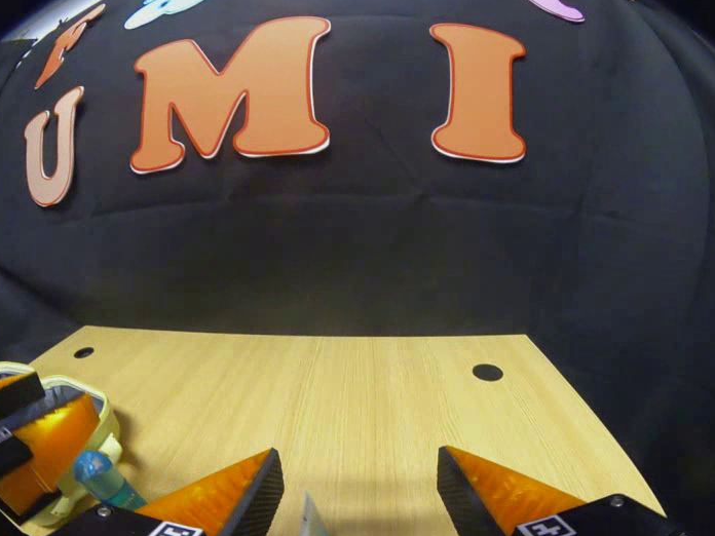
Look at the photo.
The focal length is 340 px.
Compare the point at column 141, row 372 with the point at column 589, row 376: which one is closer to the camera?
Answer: The point at column 141, row 372
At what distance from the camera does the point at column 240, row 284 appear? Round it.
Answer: Approximately 0.56 meters
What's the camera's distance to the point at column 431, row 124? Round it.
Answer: Approximately 0.45 meters
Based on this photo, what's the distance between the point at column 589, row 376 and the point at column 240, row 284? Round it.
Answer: Approximately 0.79 meters
